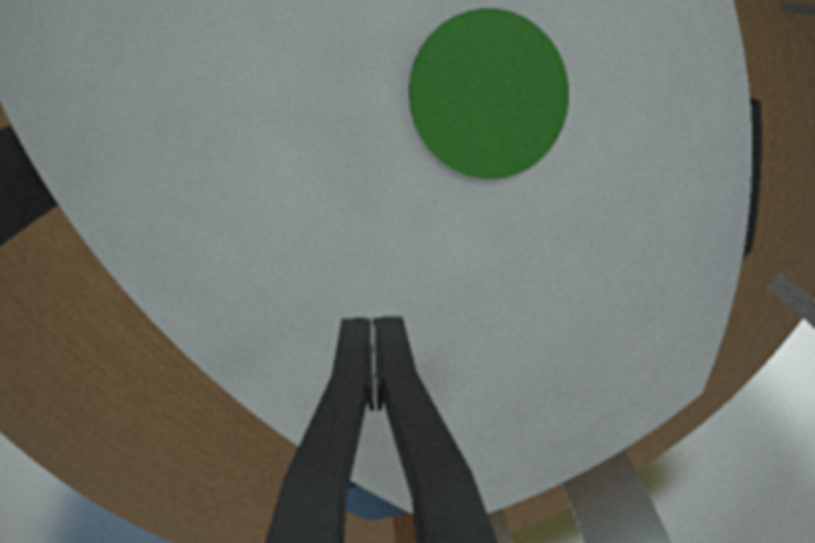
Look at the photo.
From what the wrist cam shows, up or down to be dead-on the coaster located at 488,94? Up.
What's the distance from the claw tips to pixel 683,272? About 30 centimeters.
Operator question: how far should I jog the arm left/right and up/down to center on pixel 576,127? Right 12 centimeters; up 7 centimeters.
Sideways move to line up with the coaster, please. Right 6 centimeters.
